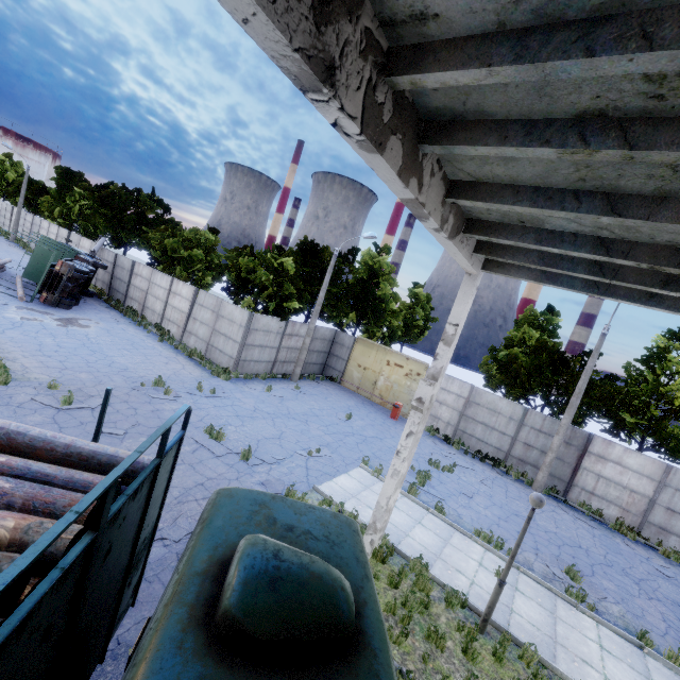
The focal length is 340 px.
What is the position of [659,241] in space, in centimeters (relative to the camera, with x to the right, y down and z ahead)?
(438, -135, 467)

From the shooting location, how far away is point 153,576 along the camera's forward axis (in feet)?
21.0

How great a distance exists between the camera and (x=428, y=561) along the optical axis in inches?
370

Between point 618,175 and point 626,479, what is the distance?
60.7 ft

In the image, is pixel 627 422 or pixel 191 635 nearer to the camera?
pixel 191 635

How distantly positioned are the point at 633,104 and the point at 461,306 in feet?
17.7

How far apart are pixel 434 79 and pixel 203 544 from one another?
179 inches

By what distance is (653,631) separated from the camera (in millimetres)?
9664

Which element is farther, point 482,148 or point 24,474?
point 482,148

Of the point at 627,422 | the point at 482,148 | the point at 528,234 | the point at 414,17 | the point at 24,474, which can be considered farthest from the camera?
the point at 627,422

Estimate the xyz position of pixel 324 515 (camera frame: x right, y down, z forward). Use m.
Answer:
(-0.17, 1.95, 3.78)

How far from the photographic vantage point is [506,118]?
11.6 feet

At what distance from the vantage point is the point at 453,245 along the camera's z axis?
620 cm

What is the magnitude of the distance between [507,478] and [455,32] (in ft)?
63.9

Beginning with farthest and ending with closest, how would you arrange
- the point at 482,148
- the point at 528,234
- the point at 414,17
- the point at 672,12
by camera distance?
the point at 528,234 > the point at 482,148 > the point at 414,17 > the point at 672,12

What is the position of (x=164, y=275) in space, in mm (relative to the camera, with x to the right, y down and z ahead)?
(-12307, -4499, 23797)

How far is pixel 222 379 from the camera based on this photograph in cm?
1800

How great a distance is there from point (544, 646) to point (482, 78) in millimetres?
11115

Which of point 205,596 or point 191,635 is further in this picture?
point 205,596

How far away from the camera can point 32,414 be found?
32.4ft

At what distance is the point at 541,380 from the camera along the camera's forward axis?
1967 centimetres

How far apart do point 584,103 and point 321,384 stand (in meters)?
21.6

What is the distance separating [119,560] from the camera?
3125 mm
